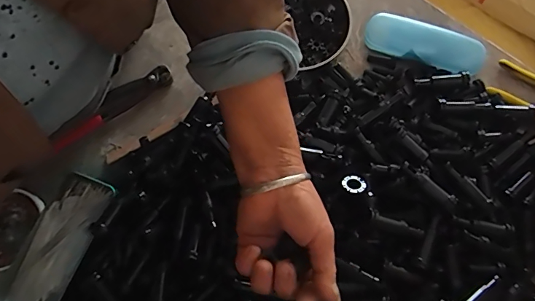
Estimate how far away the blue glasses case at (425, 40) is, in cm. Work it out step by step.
Endpoints: (364, 28), (485, 61)
Real span ≈ 15.7 cm
Span in pixels = √((485 - 364)² + (61 - 28)²) = 125 px
Focal length ≈ 410 px
Depth = focal length × real span / span in pixels = 410 × 15.7 / 125 = 51.5 cm
